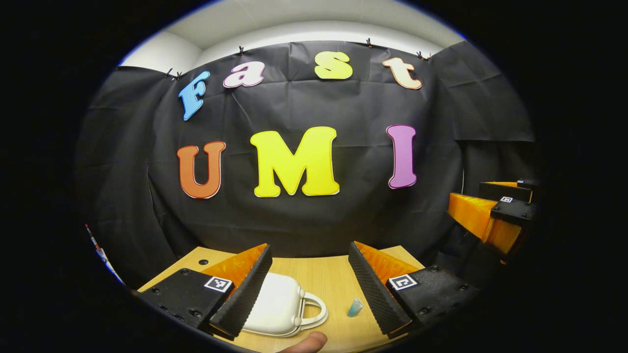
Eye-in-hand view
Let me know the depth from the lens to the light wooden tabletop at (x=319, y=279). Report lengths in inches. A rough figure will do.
around 18 in
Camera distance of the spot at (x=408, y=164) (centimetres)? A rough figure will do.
around 57 cm
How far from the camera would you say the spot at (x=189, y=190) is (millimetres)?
around 578 mm
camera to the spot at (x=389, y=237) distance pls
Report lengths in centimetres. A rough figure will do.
around 60 cm
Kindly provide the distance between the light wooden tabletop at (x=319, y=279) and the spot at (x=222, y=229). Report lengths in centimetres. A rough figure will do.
around 48 cm
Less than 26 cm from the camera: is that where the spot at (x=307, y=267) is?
no
